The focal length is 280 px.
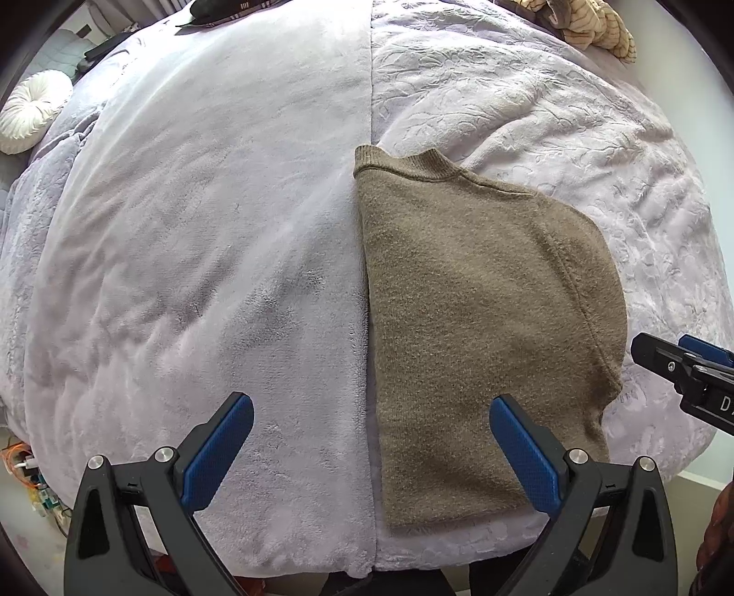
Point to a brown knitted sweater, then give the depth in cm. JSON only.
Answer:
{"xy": [472, 321], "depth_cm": 17.1}

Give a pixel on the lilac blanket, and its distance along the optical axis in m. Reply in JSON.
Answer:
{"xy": [183, 252], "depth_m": 0.211}

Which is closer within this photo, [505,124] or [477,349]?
[477,349]

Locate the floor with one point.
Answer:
[24,506]

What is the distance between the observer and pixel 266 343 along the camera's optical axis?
0.20 m

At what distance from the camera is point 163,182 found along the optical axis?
8.77 inches

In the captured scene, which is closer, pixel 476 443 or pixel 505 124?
pixel 476 443

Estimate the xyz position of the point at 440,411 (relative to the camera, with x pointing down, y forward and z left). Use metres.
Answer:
(0.062, 0.164, -0.045)

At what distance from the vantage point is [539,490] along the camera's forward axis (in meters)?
0.06

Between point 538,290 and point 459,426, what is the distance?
11.0 centimetres

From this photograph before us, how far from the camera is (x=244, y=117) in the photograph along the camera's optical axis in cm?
23.8

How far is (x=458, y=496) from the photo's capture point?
0.519ft

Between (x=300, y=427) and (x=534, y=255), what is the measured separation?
21.8 cm

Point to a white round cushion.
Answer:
(32,109)

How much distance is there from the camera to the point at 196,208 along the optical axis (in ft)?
0.72

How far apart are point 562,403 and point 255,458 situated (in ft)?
0.76

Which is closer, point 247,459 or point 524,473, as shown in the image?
point 524,473

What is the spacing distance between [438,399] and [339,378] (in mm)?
73

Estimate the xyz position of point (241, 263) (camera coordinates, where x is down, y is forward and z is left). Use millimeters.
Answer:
(-38, 212, 104)

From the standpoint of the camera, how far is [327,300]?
0.683 feet

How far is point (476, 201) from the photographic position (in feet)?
0.67
